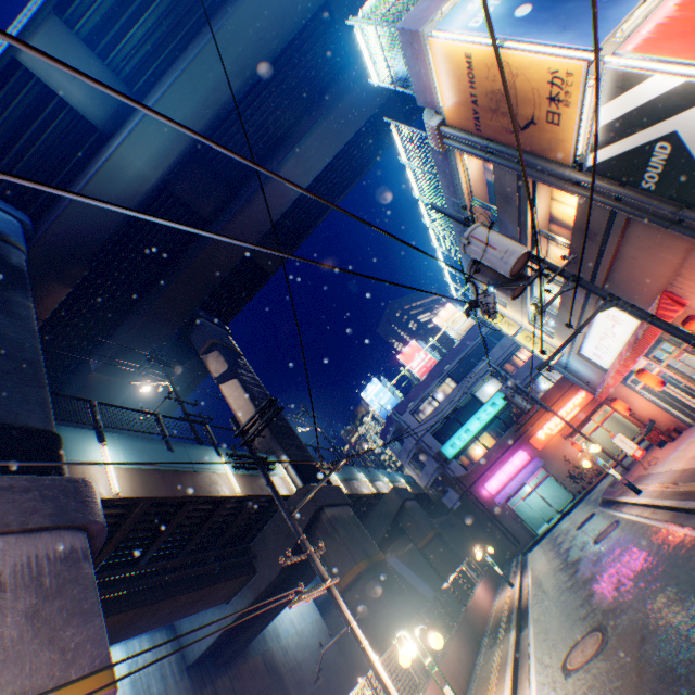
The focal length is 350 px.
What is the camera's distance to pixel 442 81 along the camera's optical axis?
9.95 metres

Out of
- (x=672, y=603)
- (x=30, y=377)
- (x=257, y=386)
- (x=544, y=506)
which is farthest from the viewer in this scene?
(x=544, y=506)

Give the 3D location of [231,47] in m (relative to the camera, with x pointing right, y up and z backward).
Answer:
(-5.72, 14.84, -17.17)

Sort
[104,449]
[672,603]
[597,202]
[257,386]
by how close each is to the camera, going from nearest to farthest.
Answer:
[672,603] → [597,202] → [104,449] → [257,386]

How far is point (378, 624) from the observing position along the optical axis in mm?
14141

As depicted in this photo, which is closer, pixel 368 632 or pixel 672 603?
pixel 672 603

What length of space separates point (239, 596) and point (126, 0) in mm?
27603

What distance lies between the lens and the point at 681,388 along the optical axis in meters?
16.2

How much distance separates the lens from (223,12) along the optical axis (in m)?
16.9

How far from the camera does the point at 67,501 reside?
25.6ft

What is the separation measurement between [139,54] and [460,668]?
93.8ft

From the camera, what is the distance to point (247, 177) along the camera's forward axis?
2303 centimetres

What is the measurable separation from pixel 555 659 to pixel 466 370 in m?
27.9

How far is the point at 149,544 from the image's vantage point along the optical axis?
40.6 ft

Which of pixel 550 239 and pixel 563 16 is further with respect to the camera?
pixel 550 239

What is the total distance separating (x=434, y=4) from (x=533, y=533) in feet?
108

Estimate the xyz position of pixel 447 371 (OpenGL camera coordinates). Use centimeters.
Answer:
(1013, -246, -3503)

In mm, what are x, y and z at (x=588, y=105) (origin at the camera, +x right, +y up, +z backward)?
(5143, 5166, -7430)

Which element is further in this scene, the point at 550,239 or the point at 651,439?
the point at 651,439

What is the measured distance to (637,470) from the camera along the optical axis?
16.8m

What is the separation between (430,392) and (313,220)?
65.9ft

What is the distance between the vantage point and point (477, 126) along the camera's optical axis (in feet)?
33.8

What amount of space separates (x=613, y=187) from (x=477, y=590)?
1985 centimetres
